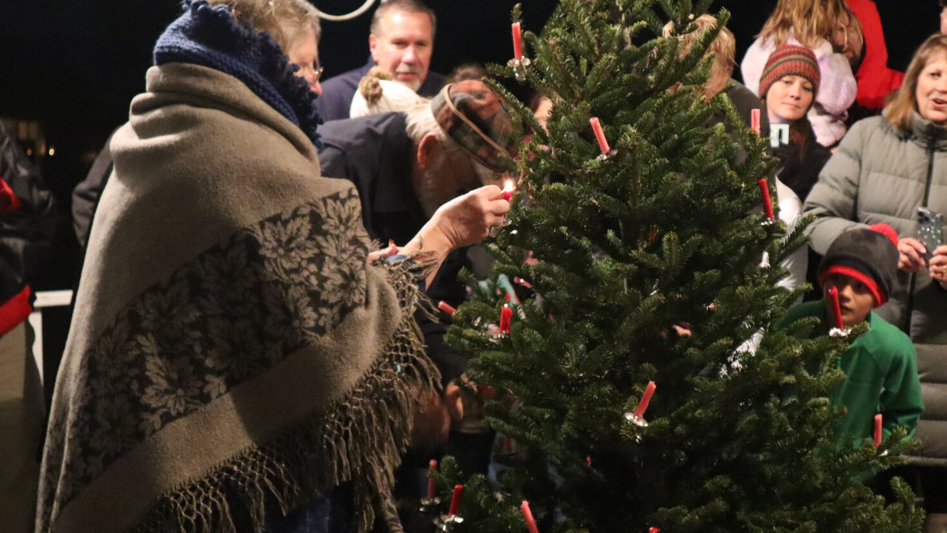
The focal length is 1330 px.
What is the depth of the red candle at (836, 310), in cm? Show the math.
Edges: (832, 286), (838, 329)
Actual span ≈ 11.8 cm
Span in the image = √((838 - 832)² + (329 - 286)²) = 43 px
Distance = focal length × actual span / span in the image = 1330 × 11.8 / 43 = 365.0 cm
